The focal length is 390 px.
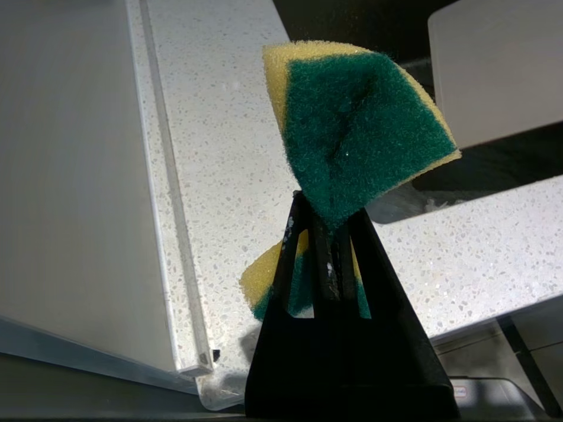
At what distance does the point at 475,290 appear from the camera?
0.991ft

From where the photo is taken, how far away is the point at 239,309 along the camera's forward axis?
1.009 ft

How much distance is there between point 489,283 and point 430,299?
51 millimetres

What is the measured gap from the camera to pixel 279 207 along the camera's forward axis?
356mm

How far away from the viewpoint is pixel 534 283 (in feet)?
0.990

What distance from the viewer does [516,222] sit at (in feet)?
1.070

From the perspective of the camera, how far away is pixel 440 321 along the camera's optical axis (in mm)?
293

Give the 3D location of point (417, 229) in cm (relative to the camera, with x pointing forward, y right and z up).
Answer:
(32.9, 11.8, -1.6)

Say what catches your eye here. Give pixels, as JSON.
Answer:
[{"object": "green-and-yellow sponge", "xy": [356, 122]}]

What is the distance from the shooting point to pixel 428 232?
32.7 centimetres

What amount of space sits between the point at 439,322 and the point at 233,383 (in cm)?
16.4

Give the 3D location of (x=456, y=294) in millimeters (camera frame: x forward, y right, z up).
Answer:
(302, 140, -67)

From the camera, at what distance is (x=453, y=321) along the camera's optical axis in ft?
0.959
